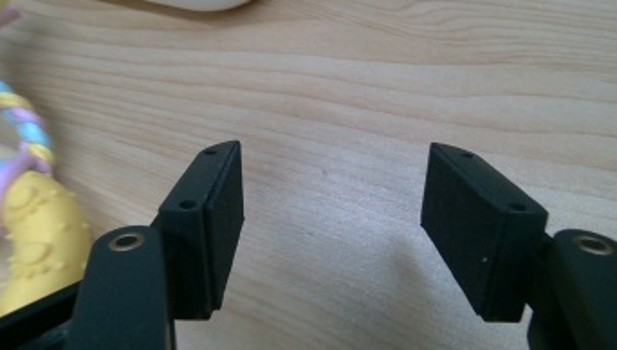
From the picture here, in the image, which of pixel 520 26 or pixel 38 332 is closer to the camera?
pixel 38 332

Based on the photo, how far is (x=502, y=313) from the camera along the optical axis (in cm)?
7.7

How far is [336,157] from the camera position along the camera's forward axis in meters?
0.137

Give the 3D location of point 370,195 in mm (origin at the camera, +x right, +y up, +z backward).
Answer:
(20, -7, -130)

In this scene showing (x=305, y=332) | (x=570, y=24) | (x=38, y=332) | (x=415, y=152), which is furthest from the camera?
(x=570, y=24)

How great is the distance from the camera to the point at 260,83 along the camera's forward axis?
15.5 cm

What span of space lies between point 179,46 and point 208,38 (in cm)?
1.3

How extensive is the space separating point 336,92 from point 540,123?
2.92 inches

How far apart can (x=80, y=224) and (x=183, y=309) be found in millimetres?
59

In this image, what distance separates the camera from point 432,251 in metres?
0.120

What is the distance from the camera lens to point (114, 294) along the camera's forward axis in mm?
54

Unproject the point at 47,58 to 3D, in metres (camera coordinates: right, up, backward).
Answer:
(-0.115, 0.051, -0.168)

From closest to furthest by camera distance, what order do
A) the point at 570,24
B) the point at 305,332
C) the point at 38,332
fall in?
the point at 38,332 < the point at 305,332 < the point at 570,24

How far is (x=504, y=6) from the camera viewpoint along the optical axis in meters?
0.169

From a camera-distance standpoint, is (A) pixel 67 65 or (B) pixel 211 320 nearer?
(B) pixel 211 320

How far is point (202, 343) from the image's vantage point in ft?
0.365

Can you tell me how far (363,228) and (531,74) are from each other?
0.092 meters

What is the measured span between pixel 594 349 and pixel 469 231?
31 mm

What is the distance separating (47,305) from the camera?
0.062 m

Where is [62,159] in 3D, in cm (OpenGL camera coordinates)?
(-9.1, 0.6, -14.3)

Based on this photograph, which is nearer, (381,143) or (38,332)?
(38,332)

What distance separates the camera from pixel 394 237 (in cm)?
12.3

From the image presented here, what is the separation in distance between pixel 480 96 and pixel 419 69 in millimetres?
25
